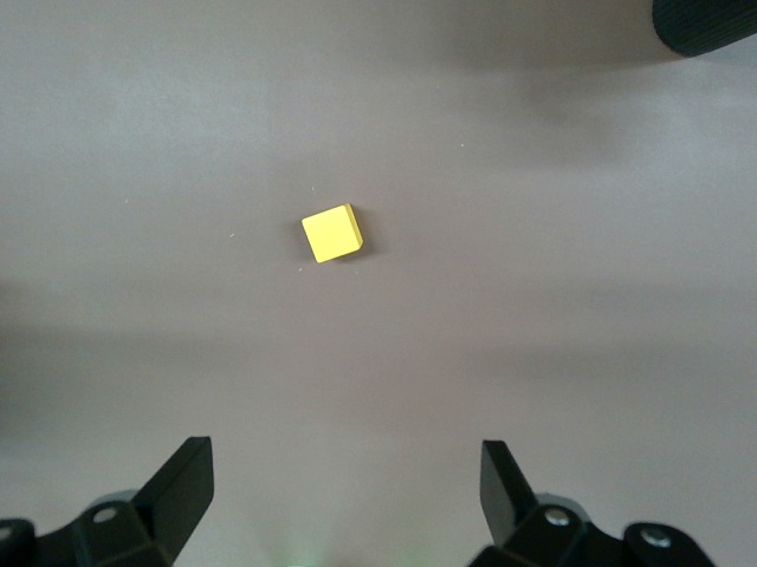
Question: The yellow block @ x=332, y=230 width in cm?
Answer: 5.2 cm

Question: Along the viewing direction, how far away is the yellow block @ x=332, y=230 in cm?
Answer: 47.6 cm

